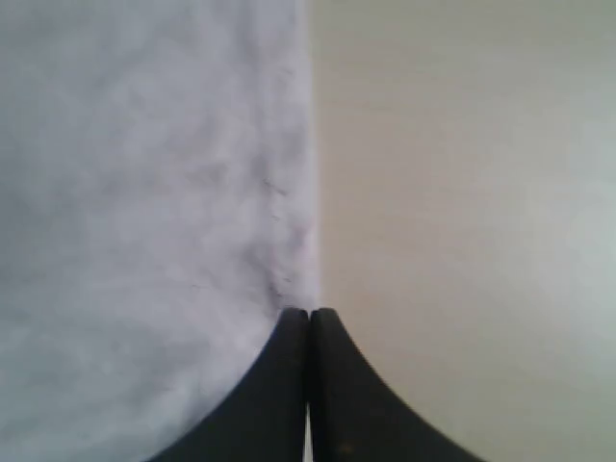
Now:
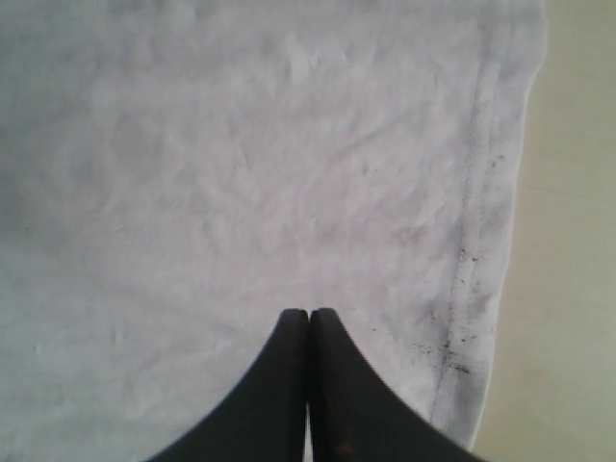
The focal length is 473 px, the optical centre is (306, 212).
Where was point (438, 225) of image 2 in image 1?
[238, 162]
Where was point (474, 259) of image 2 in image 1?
[280, 191]
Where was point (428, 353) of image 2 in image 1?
[255, 299]
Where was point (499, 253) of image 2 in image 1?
[307, 181]
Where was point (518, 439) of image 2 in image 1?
hidden
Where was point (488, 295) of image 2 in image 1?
[304, 229]
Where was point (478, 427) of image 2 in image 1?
hidden
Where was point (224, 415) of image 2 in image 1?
on the gripper
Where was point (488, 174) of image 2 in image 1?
[281, 97]
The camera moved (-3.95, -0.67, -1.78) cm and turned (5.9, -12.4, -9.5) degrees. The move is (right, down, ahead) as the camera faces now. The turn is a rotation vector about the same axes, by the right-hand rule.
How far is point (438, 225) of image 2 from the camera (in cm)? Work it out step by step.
Match in image 1: (238, 162)
Lens distortion: small
With the camera's turn undone = (238, 162) rotated by (-5.9, 12.4, 9.5) degrees = (346, 209)
Disparity in x = 346 - 438 = -92 px
Pixels from centre = 346 - 306 = 40 px
Depth = (focal length * move right - pixels from centre * move ahead) / disparity = (473 * (-3.95) - 40 * (-1.78)) / (-92) = (-1868.35 - (-71.2)) / (-92) = -1797.15 / (-92) = 19.5 cm
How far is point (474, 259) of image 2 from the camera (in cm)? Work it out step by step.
Match in image 1: (280, 191)
Lens distortion: small
With the camera's turn undone = (280, 191) rotated by (-5.9, 12.4, 9.5) degrees = (383, 244)
Disparity in x = 383 - 474 = -91 px
Pixels from centre = 383 - 306 = 77 px
Depth = (focal length * move right - pixels from centre * move ahead) / disparity = (473 * (-3.95) - 77 * (-1.78)) / (-91) = (-1868.35 - (-137.06)) / (-91) = -1731.29 / (-91) = 19.0 cm
